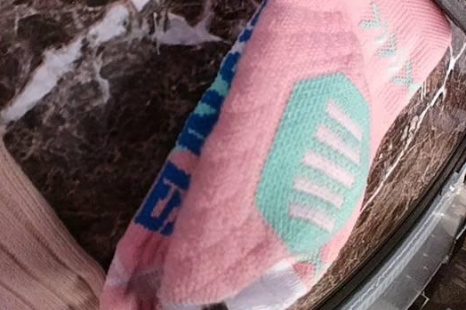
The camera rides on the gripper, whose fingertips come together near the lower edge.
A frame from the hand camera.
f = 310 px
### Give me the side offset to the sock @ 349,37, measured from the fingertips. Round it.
Right by 2 in

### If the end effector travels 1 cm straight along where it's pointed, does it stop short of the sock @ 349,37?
Yes

